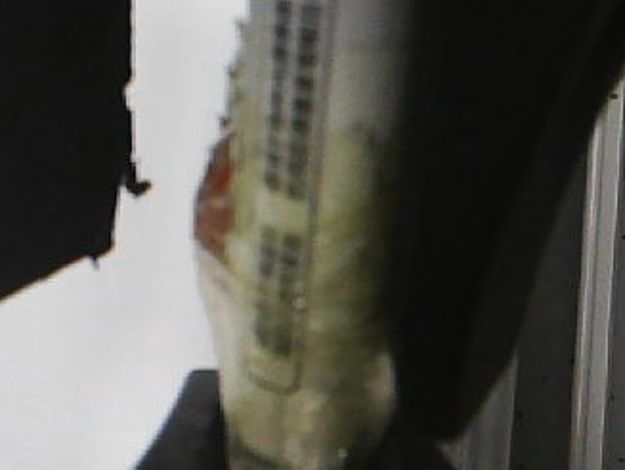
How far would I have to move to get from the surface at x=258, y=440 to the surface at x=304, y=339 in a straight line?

0.5 inches

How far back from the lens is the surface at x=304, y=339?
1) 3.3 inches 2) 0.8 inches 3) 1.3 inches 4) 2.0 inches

1) 3.3 inches

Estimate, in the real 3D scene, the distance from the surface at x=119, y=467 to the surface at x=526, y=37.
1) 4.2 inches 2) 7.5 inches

2) 7.5 inches

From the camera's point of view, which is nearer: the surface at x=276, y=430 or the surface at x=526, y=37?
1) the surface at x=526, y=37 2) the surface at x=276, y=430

1) the surface at x=526, y=37

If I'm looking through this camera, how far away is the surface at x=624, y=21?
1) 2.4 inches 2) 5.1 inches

1) 2.4 inches

